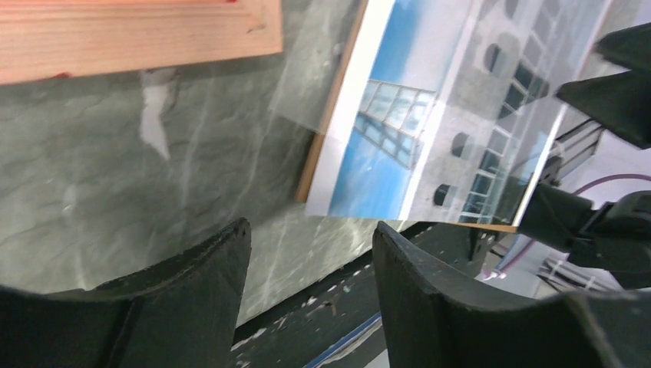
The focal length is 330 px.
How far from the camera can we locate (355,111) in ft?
0.52

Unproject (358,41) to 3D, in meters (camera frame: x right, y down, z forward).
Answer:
(0.015, -0.064, 0.146)

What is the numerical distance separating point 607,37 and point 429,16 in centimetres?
12.5

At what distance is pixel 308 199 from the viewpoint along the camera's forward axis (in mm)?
160

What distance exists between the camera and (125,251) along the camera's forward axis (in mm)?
125

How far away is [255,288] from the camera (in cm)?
17.6

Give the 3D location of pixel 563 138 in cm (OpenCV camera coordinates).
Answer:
(30.9, -6.2, 42.5)

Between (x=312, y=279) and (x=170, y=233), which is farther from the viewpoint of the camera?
(x=312, y=279)

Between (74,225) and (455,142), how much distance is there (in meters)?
0.21

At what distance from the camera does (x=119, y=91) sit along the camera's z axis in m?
0.10

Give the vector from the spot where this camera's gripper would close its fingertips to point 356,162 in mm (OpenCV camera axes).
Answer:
(22, -29, 20)

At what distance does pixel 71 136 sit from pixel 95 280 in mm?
55

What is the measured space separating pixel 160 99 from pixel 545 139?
352mm

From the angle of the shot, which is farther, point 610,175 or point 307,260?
point 610,175

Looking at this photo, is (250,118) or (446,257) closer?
(250,118)

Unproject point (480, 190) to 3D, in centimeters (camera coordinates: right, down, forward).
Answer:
(12.9, 0.4, 27.3)

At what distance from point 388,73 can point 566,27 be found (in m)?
0.22

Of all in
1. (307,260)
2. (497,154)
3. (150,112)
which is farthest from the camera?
(497,154)

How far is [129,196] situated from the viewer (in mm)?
118

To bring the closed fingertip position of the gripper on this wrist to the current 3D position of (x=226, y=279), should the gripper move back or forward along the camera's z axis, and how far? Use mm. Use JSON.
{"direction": "back", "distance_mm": 39}

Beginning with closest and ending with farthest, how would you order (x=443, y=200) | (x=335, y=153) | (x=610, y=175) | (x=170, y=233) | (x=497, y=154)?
1. (x=170, y=233)
2. (x=335, y=153)
3. (x=443, y=200)
4. (x=497, y=154)
5. (x=610, y=175)

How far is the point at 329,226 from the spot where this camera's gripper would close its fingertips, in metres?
0.05

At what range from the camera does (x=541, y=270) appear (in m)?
0.65

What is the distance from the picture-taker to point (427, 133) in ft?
0.66

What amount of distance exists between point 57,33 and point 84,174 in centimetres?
4.7

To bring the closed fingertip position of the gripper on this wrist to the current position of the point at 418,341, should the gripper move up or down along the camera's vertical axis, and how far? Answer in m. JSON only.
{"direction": "down", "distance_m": 0.018}

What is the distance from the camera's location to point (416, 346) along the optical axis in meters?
0.08
